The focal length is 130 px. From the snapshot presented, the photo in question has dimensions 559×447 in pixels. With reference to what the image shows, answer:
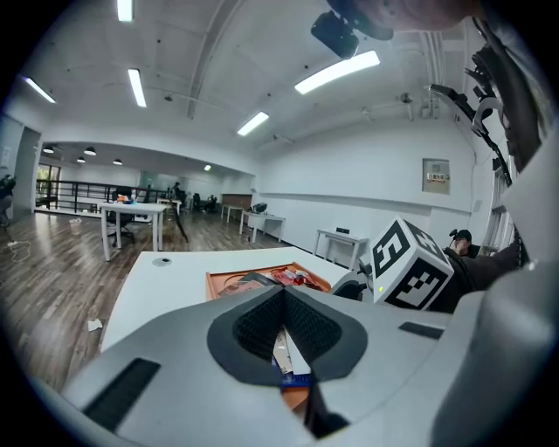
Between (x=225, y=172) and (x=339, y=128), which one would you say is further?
(x=225, y=172)

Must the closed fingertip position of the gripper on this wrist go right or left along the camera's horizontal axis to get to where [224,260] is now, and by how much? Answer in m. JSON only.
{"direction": "left", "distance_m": 0.228}

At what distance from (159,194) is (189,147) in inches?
84.89

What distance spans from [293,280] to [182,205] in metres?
6.11

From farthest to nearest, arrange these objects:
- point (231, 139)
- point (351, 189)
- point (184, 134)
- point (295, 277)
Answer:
point (231, 139) → point (184, 134) → point (351, 189) → point (295, 277)

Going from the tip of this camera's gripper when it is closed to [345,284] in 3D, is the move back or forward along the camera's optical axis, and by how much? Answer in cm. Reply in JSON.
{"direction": "forward", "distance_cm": 8.0}

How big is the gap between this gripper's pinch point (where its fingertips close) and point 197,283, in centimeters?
32.5

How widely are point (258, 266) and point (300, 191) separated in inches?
117.96

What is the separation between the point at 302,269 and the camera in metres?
0.34

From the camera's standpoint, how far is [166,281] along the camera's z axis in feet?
0.87

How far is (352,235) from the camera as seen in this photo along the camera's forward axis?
234.4 cm

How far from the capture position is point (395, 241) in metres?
0.11

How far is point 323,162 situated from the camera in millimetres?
2773

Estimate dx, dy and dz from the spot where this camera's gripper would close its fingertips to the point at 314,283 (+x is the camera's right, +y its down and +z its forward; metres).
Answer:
(0.068, 0.089, 0.175)

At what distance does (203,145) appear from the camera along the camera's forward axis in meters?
3.28

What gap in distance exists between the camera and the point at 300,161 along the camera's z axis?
3267 mm

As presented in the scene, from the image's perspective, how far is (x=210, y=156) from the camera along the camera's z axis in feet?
11.54

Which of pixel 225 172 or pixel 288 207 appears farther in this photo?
pixel 225 172

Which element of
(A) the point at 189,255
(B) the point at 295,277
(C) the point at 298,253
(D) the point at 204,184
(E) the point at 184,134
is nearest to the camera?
(B) the point at 295,277

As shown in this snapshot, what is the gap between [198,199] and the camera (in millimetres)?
5066

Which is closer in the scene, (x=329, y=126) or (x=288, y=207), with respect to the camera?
(x=329, y=126)

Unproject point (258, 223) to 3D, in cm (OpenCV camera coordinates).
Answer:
(-81.3, 7.1, 459.4)

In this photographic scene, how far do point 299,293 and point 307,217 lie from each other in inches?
123.00

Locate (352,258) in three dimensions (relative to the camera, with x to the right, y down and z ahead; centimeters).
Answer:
(111.4, 58.0, 188.5)

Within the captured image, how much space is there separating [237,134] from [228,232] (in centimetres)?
316.9

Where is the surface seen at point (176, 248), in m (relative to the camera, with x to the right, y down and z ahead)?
(-1.832, 0.466, 1.946)

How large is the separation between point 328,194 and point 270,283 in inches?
108.48
